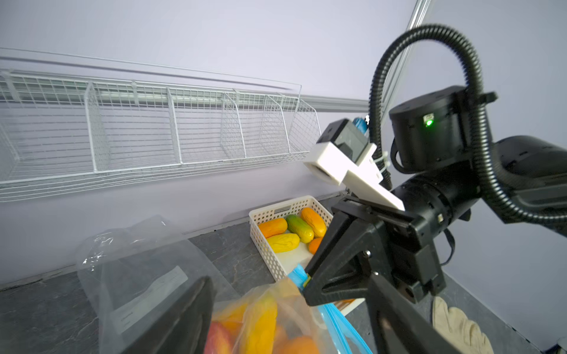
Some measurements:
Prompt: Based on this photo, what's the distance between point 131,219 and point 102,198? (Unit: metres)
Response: roughly 0.083 m

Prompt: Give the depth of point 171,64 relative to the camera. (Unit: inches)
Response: roughly 15.7 in

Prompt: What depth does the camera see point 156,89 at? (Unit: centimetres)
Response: roughly 39.2 cm

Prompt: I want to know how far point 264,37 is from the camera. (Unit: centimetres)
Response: roughly 46.8 cm

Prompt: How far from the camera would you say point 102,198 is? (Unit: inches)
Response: roughly 17.7 in

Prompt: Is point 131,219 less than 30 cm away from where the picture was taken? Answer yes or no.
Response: no

